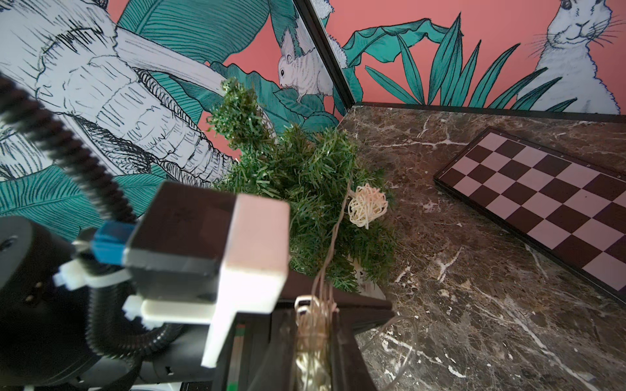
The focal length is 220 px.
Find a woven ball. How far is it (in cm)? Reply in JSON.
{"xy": [367, 204], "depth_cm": 19.5}
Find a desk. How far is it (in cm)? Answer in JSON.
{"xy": [475, 305], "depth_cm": 34.0}
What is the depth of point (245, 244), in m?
0.07
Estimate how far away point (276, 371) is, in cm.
6.2
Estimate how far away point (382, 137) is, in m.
0.62
